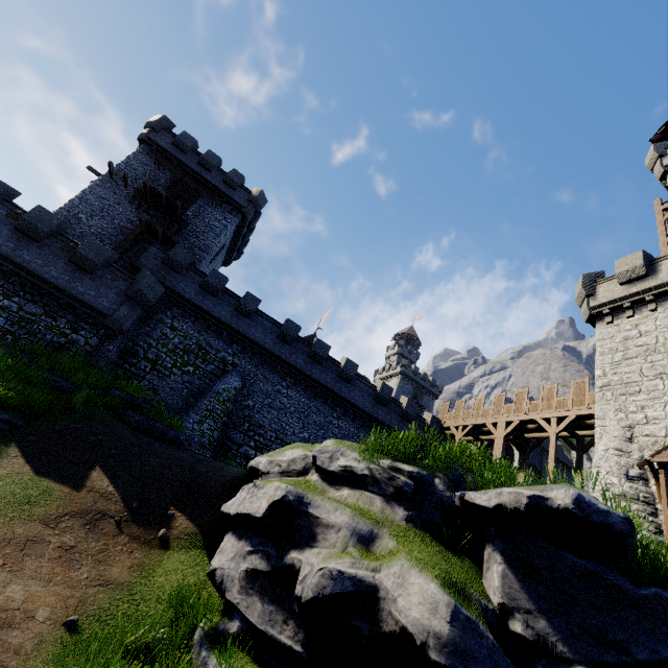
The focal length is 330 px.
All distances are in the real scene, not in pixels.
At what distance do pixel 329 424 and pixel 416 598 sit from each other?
2173cm

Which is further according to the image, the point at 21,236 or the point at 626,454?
the point at 21,236

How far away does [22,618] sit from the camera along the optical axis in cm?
616

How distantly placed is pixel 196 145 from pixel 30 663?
35007 mm

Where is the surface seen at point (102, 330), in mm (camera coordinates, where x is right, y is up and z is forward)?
(-13595, 215, 19641)

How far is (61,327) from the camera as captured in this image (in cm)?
1848

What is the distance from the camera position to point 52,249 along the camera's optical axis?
62.3ft

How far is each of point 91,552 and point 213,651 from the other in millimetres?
4277

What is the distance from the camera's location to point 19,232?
60.7 feet

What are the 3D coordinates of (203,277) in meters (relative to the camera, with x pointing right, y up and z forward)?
(-9.93, 4.31, 25.33)

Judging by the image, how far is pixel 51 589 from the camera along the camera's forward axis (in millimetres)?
7023

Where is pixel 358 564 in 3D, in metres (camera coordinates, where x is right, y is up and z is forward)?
(0.46, -4.34, 6.30)

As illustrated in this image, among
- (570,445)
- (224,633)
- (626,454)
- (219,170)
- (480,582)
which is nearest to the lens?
(480,582)

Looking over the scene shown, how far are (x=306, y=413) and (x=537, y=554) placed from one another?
21.5 m

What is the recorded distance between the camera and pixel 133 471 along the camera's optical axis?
1231 cm

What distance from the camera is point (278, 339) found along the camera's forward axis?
26734mm

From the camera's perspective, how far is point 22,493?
8.91m

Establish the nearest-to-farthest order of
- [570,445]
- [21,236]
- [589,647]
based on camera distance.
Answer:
[589,647], [21,236], [570,445]

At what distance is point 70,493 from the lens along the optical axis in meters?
9.85

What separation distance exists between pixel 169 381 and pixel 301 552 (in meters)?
18.9

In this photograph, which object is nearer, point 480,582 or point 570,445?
point 480,582

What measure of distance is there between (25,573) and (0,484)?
309cm

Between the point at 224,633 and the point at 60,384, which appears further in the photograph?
the point at 60,384
